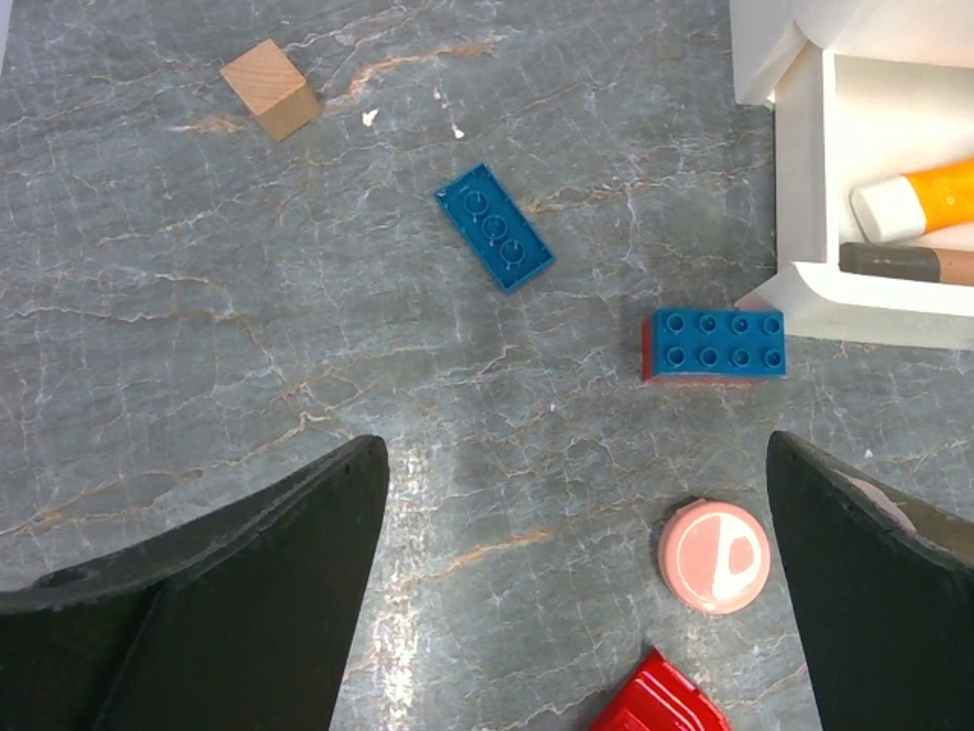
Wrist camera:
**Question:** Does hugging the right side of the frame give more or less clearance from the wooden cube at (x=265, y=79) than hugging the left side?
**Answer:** more

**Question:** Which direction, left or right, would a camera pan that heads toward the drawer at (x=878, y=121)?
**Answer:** right

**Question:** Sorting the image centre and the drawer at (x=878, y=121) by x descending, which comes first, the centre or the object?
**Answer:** the object

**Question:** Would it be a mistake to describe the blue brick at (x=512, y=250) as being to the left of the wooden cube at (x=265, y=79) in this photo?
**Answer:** yes

